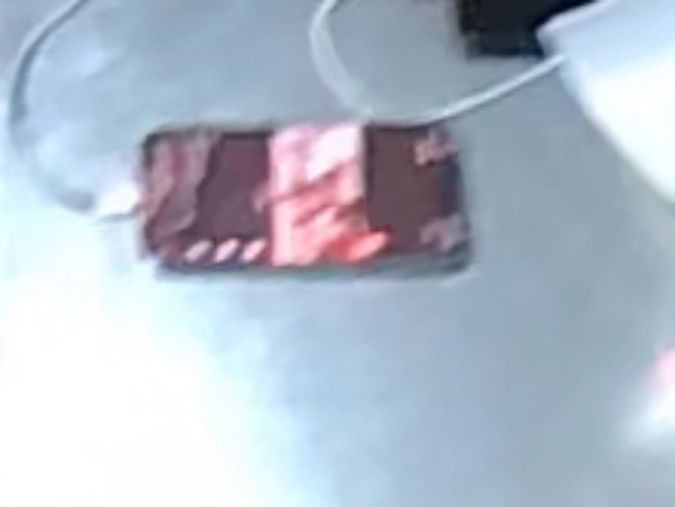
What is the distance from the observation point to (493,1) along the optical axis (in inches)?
36.02

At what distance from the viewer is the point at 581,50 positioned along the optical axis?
90.3cm

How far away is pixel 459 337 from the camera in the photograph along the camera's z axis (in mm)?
866

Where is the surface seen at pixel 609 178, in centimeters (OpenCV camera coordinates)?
(12.1, -3.4, 88.7)

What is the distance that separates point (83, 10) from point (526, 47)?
0.677 ft

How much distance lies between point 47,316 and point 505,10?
0.257 meters

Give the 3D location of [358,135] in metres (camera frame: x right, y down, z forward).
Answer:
(0.009, -0.053, 0.874)

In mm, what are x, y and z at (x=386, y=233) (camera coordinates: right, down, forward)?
(21, -9, 858)

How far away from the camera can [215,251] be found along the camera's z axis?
2.801 feet

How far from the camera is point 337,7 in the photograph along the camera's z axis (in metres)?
0.908

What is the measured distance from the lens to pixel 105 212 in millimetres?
864

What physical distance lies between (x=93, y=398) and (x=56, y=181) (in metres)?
0.102

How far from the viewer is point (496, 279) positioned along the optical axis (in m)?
0.872

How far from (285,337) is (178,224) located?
0.069 meters

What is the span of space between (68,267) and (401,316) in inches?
5.87

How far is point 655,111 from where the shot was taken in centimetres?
91.2

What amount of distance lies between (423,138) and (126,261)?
143mm

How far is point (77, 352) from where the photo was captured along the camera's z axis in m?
0.846
